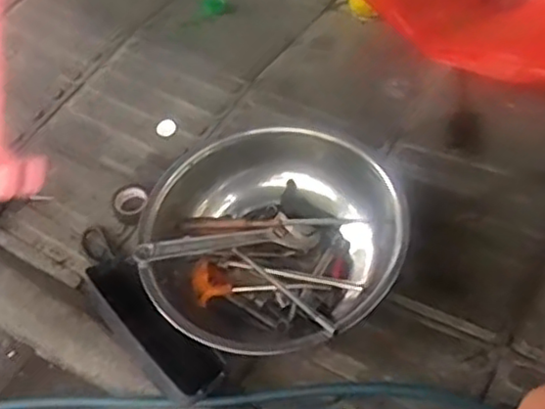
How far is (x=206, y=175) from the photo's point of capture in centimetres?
105.4

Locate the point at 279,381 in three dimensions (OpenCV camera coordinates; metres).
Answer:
(0.009, 0.245, 0.937)

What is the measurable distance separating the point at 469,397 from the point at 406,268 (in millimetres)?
218

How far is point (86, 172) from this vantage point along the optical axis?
117.7 centimetres

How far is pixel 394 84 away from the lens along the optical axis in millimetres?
1174

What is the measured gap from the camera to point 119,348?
950 millimetres

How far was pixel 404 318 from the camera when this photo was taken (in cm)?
95.5

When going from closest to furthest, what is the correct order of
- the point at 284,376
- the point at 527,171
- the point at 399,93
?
the point at 284,376, the point at 527,171, the point at 399,93

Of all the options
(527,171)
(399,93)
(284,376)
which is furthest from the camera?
(399,93)

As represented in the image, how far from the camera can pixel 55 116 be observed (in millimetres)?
1212

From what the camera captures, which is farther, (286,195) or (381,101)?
(381,101)

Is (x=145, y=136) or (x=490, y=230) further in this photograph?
(x=145, y=136)

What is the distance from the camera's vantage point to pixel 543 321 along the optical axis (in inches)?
35.70

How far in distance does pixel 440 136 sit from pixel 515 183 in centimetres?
16.5

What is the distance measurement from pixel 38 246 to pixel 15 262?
0.050m

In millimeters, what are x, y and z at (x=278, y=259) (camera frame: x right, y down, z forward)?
(9, 83, 1010)

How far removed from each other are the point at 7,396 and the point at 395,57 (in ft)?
2.954

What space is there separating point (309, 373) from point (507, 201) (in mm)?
398

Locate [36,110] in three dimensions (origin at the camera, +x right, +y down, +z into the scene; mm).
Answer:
(-433, -173, 1221)

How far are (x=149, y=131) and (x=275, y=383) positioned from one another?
0.503 m

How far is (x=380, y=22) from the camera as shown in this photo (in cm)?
127.4

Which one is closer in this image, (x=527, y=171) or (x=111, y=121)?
(x=527, y=171)

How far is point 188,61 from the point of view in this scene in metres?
1.332
